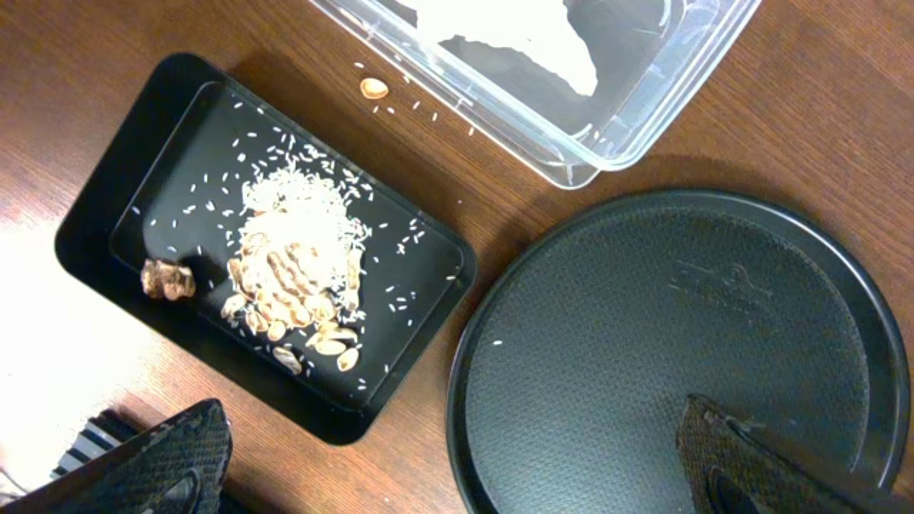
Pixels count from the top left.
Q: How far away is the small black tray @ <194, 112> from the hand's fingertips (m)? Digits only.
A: 0.372
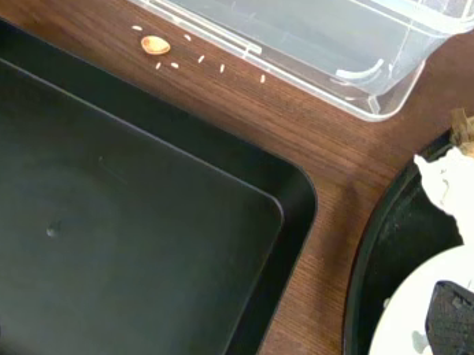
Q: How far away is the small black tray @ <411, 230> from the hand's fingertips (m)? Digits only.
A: 0.235
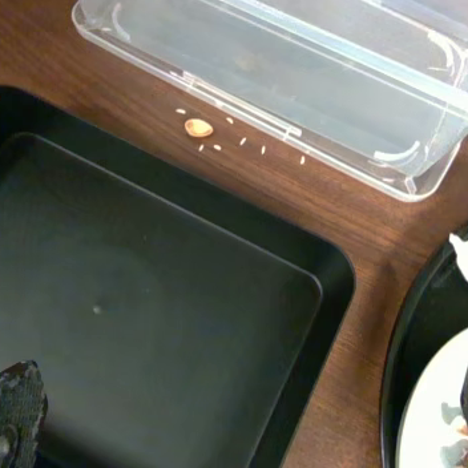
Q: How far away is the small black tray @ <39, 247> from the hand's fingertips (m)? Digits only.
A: 0.234
